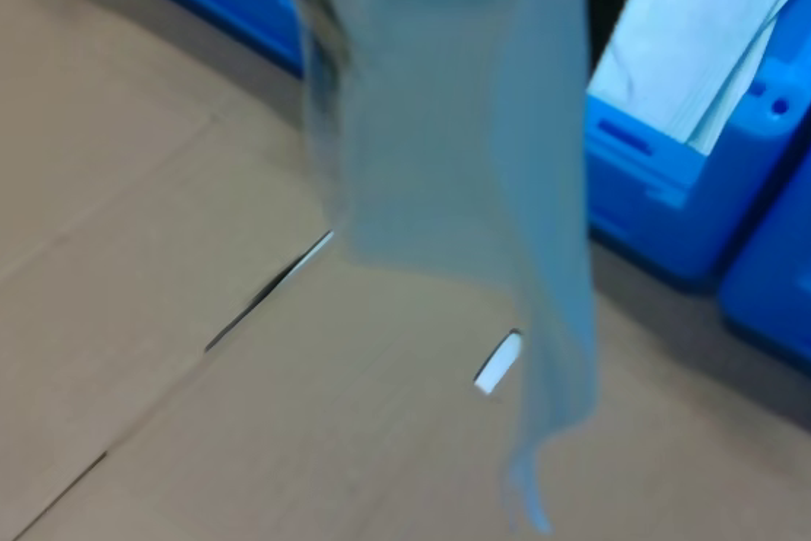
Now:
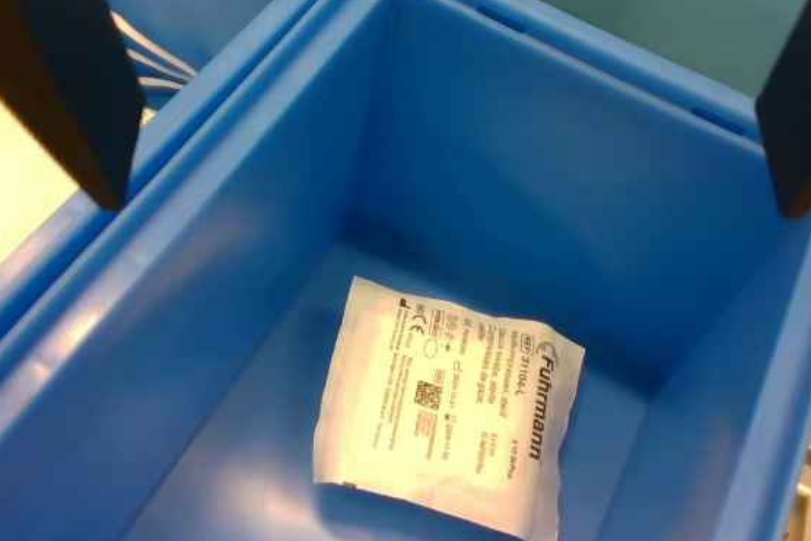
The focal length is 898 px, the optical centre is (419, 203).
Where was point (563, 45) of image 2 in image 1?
out of view
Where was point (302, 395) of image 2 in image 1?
out of view
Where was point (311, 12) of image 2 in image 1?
out of view
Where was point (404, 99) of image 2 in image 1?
out of view
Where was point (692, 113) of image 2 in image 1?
out of view
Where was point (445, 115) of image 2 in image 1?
out of view
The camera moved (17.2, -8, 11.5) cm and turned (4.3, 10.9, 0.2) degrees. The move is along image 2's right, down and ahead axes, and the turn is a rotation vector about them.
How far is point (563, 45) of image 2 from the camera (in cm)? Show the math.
Match in image 1: out of view, so can't triangulate
Depth by eye ≈ 25.4 cm
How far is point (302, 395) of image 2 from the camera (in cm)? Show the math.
Match in image 1: out of view, so can't triangulate
Depth by eye ≈ 31.3 cm
